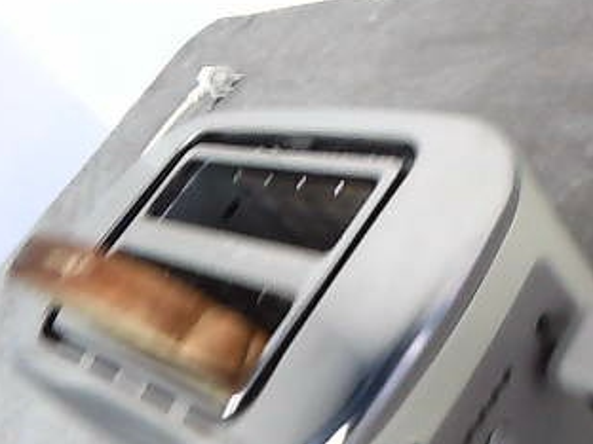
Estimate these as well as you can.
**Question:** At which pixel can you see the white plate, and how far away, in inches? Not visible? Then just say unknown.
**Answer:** unknown

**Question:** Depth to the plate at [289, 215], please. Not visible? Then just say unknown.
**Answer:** unknown

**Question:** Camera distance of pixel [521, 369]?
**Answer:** 10.2 in

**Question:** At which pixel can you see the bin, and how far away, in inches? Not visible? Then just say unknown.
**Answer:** unknown

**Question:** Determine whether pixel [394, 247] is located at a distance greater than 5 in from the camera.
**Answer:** yes

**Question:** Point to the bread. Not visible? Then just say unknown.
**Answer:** [147, 317]

